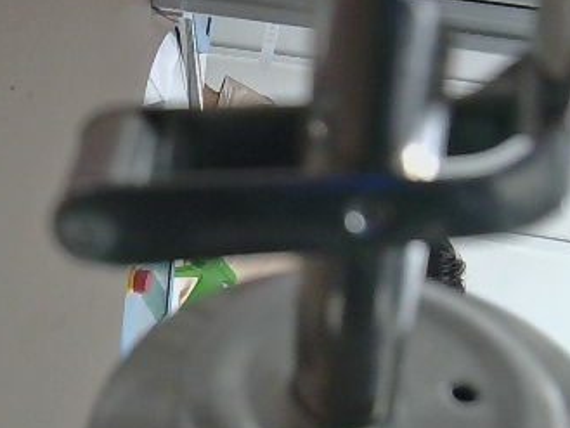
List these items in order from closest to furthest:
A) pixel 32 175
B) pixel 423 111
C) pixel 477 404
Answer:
1. pixel 423 111
2. pixel 477 404
3. pixel 32 175

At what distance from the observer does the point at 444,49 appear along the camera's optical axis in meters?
0.11

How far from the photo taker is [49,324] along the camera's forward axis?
45.7 centimetres

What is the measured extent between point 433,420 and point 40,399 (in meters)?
0.38

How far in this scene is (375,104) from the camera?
107 millimetres

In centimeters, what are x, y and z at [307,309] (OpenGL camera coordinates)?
(0.3, -1.5, -12.2)

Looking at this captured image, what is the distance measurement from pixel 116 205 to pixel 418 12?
45 millimetres

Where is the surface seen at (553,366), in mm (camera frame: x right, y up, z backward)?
(48, -27, -145)

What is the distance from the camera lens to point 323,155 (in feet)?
0.37

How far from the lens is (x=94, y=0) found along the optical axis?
444mm

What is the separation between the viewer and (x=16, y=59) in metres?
0.36

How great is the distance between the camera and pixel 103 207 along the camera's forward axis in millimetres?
103

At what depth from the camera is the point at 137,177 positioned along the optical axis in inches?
4.34

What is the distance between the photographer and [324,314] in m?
0.12

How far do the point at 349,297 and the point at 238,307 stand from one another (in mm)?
37

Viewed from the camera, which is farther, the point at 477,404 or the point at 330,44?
the point at 477,404

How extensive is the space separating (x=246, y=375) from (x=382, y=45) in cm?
6.1

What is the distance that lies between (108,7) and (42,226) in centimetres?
13.7

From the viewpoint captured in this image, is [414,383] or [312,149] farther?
[414,383]

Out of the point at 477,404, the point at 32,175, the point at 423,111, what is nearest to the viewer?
the point at 423,111

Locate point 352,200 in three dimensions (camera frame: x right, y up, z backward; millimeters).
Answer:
(9, 2, -107)

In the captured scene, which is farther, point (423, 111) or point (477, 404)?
point (477, 404)

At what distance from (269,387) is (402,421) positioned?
2.3cm
